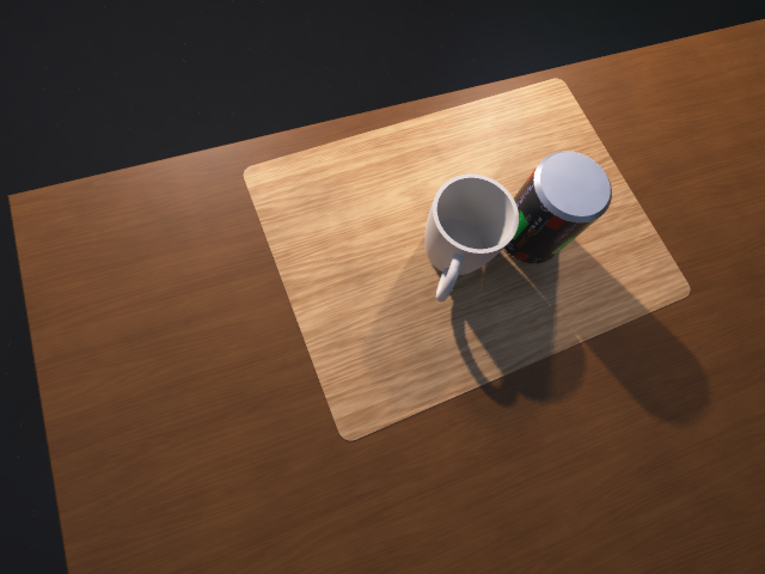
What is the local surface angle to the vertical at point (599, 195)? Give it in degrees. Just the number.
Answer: 90
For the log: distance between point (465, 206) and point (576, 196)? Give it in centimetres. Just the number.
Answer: 11.6
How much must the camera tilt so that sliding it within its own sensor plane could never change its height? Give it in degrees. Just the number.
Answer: 19
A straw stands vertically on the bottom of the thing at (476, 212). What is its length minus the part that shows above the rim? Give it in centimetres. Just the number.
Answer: 7.5
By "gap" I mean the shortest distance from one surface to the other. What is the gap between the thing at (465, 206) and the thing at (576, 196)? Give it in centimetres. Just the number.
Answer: 0.9
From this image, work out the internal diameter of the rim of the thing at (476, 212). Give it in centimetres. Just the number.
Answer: 7.4
